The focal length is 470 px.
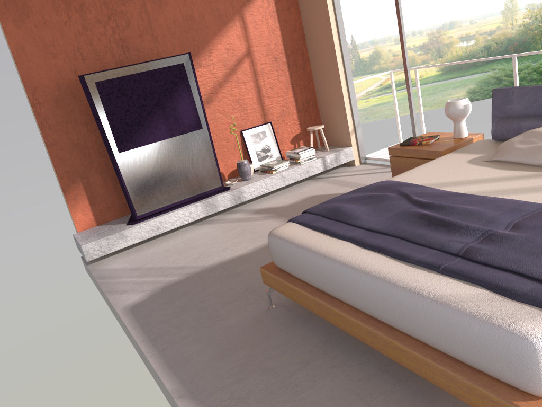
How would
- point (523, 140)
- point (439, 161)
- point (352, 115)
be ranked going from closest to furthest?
point (523, 140)
point (439, 161)
point (352, 115)

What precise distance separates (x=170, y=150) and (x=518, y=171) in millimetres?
3432

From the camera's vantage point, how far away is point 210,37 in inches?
221

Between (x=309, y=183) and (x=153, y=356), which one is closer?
(x=153, y=356)

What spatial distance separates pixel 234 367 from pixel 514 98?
2.99 meters

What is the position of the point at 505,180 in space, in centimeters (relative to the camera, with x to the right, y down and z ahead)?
(146, -14, 292)

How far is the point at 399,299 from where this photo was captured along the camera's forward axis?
79.9 inches

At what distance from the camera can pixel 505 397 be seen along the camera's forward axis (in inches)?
65.2

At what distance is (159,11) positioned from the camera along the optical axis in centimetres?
528

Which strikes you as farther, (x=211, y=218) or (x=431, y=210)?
(x=211, y=218)

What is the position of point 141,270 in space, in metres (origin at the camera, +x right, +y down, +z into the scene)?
(-1.23, 0.63, 4.45)

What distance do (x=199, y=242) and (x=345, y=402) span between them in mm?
2836

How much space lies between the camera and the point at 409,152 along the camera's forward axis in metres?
4.24

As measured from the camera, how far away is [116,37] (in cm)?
509

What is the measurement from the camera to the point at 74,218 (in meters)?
5.14

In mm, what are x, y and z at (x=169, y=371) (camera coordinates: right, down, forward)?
(-602, 995, 2788)

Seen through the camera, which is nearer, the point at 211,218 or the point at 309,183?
the point at 211,218

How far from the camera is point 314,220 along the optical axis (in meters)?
2.98

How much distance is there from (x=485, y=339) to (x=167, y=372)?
1838 mm

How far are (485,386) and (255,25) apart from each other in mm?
5169

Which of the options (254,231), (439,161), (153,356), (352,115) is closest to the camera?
(153,356)

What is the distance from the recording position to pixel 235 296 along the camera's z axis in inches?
138

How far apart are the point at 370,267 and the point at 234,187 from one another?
11.4ft
